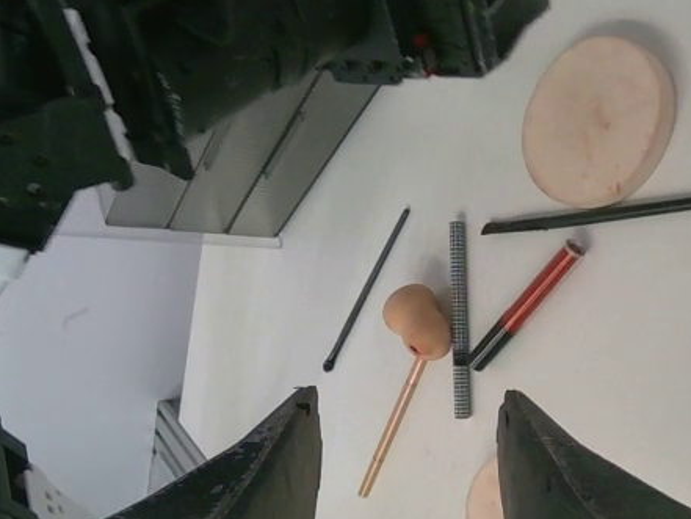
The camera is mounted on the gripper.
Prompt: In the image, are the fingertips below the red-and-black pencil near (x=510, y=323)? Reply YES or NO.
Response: YES

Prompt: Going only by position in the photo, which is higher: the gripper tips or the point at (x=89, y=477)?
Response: the gripper tips

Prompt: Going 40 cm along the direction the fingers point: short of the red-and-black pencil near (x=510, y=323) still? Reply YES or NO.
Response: NO

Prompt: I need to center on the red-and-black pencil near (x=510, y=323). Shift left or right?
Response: right

